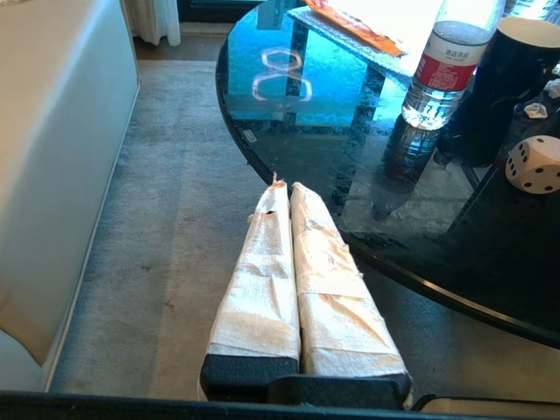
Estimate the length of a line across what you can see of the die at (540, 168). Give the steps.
Real size ≈ 6.6 cm
Opposite edges: (534, 194), (548, 136)
Size in the image = sqrt((548 - 534)^2 + (194 - 136)^2) = 60 px
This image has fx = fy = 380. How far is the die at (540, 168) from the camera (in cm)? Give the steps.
Depth = focal length * real size / size in the image = 380 * 6.6 / 60 = 41.8 cm
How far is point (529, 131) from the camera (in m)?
0.514
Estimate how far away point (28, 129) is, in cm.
49.7
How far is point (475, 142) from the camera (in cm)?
49.1
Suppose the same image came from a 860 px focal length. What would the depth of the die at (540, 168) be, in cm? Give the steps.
Depth = focal length * real size / size in the image = 860 * 6.6 / 60 = 94.6 cm
